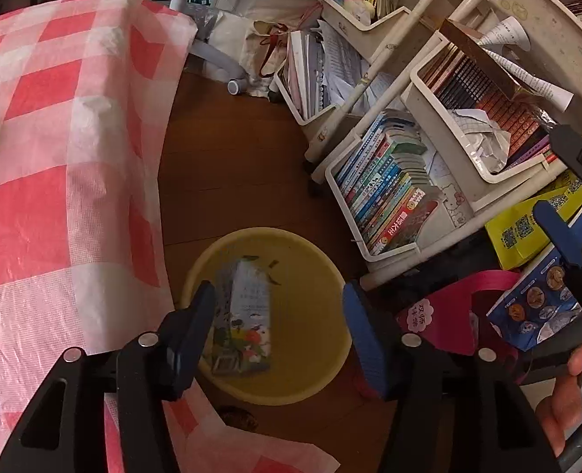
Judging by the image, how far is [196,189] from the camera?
0.649 metres

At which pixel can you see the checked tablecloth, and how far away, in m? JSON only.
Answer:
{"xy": [56, 150], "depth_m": 0.095}

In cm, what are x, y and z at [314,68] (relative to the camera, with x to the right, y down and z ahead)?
(7.0, -45.8, 65.0)

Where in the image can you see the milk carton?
(241, 319)

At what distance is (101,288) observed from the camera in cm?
9.3

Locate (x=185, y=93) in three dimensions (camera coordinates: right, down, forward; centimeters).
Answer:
(-35.6, -48.1, 78.6)

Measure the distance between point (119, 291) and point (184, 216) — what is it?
528 mm

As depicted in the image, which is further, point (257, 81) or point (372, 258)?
point (257, 81)

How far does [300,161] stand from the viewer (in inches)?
33.51

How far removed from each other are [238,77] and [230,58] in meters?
0.072

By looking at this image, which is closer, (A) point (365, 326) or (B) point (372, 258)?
(A) point (365, 326)

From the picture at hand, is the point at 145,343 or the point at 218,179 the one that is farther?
the point at 218,179

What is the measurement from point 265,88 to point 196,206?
52.1cm

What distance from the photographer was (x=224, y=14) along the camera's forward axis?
1.947 feet

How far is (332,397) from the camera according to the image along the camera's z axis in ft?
1.845

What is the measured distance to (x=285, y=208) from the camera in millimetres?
742

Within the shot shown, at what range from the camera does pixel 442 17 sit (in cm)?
37.7

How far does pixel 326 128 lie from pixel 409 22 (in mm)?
379

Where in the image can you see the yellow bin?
(323, 355)

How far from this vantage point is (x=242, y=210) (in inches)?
26.74
